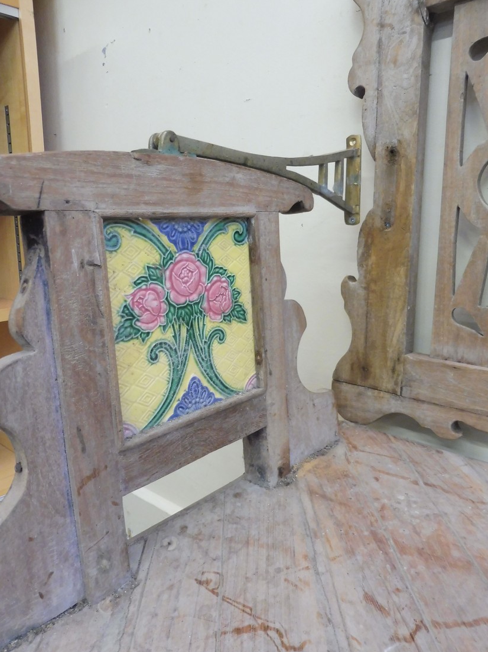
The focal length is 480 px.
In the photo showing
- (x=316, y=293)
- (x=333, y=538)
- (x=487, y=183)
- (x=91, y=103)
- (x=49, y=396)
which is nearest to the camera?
(x=49, y=396)

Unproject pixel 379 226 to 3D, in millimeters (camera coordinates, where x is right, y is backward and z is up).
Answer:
(234, -826, 172)

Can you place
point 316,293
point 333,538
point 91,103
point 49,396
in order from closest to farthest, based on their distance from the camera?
point 49,396, point 333,538, point 316,293, point 91,103

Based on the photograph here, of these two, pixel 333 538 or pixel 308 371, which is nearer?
pixel 333 538

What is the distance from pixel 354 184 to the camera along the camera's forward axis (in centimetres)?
84

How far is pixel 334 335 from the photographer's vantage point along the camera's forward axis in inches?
39.6

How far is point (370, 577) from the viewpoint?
524mm

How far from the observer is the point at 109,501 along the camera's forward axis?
1.61ft

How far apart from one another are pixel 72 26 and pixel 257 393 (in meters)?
1.38

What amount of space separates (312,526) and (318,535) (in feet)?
0.06

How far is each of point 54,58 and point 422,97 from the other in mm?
1299

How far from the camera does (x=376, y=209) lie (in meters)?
0.82

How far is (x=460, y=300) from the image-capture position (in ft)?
2.54

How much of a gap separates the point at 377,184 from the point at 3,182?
24.2 inches

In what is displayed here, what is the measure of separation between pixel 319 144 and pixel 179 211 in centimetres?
53

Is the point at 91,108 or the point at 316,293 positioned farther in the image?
the point at 91,108

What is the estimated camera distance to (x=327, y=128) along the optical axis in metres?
0.93

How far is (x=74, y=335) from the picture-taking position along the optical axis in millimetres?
451

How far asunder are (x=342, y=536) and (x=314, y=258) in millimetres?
573

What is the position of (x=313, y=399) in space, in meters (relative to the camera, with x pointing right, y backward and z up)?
(0.11, -0.76, -0.12)

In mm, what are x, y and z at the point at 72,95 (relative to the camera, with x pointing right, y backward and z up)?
(-550, -1517, 737)

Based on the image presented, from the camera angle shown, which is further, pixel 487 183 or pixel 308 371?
pixel 308 371

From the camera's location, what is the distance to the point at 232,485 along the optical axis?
2.30 ft
